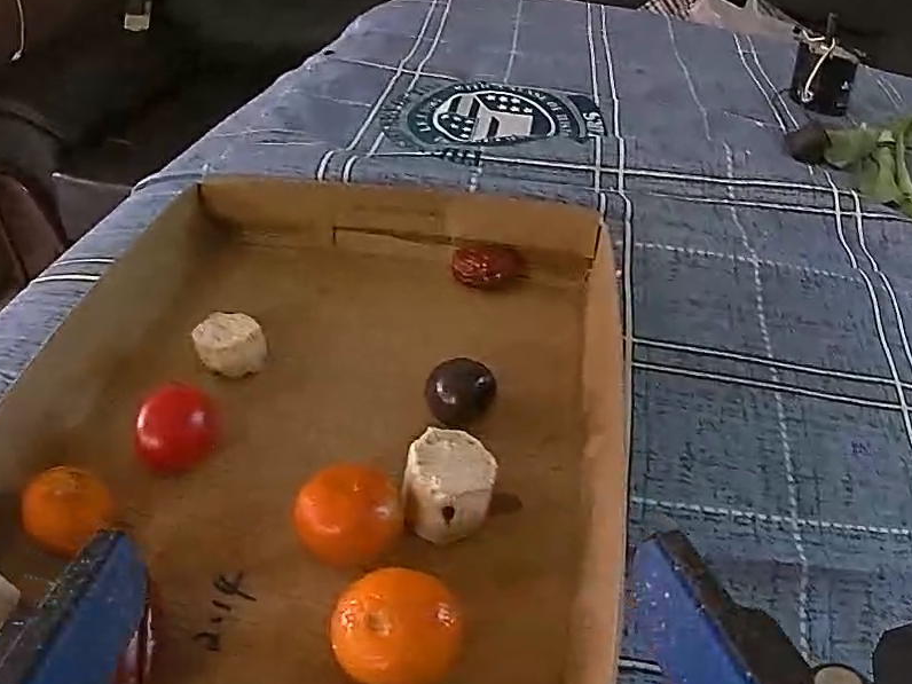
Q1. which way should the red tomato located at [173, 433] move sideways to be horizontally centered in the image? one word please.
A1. Right.

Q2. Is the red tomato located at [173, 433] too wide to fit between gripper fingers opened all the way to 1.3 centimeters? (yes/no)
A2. Yes.

